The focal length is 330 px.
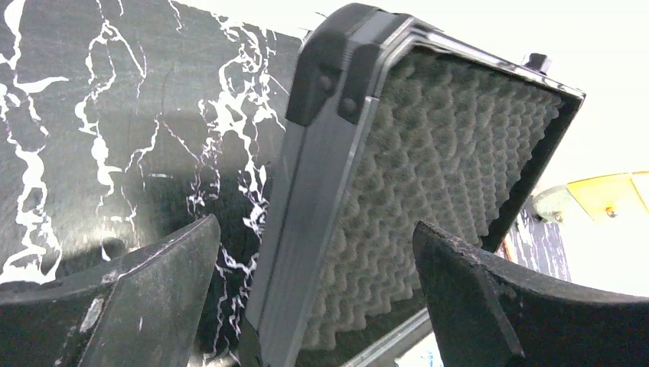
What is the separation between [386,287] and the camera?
256mm

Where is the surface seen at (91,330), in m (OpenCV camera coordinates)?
(-0.046, 0.029, 0.066)

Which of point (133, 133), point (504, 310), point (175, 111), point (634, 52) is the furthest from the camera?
point (634, 52)

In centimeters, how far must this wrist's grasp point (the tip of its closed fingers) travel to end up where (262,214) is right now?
12.7

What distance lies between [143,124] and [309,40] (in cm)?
15.3

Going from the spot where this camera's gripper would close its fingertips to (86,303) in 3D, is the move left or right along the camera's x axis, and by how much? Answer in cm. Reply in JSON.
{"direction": "left", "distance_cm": 4.4}

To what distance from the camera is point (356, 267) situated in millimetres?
211

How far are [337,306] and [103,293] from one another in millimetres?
163

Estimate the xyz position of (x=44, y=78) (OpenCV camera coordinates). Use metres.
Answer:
(-0.159, -0.063, 0.190)

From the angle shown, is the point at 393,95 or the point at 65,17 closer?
the point at 393,95

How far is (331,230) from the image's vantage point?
12.8cm

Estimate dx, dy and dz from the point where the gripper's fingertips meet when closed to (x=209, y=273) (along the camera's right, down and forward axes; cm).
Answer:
(-4.3, 1.9, -1.1)

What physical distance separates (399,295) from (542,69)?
0.647 ft

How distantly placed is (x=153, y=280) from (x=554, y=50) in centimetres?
70.7

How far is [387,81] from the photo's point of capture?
13.7 cm

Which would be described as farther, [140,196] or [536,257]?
[536,257]

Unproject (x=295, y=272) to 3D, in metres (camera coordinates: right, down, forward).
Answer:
(-0.010, 0.037, 0.143)

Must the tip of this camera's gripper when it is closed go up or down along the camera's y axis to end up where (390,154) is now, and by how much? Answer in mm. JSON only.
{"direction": "up", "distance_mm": 34}

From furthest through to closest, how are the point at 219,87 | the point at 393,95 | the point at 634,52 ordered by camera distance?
the point at 634,52 > the point at 219,87 > the point at 393,95

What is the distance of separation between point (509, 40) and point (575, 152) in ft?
0.772

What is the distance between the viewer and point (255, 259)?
25.7 centimetres

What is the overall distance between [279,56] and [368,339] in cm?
25.9

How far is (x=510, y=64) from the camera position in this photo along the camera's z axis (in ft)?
0.566

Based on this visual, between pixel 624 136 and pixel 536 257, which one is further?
pixel 536 257

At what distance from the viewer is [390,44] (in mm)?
103

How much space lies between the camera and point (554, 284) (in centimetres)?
7.9

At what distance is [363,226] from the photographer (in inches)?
7.43
